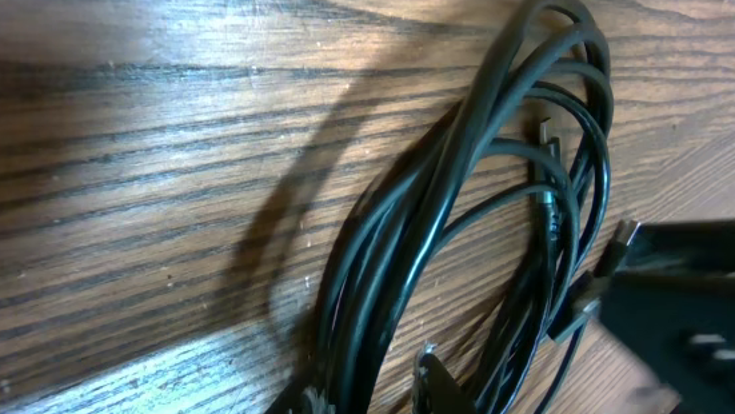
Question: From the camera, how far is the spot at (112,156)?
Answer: Estimated at 76 mm.

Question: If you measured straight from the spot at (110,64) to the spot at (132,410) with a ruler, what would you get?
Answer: Close to 69 mm.

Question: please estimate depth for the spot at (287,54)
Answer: 89 mm from the camera.

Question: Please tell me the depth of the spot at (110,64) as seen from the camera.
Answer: About 72 mm.

